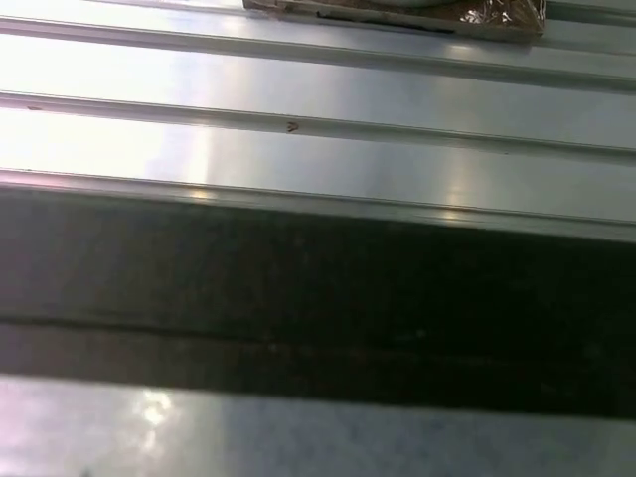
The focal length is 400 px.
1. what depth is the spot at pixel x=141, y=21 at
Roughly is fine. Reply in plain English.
The z-distance from the camera to the spot at pixel x=141, y=21 is 0.21 metres.
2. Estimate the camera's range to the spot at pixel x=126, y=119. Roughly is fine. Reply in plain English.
The z-distance from the camera to the spot at pixel x=126, y=119 is 0.20 metres.
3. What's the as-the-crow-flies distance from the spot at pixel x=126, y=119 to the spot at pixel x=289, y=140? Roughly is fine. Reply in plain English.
distance from the spot at pixel x=126, y=119 to the spot at pixel x=289, y=140 is roughly 0.09 metres
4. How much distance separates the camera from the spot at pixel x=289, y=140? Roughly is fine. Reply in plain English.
The z-distance from the camera to the spot at pixel x=289, y=140 is 0.21 metres.
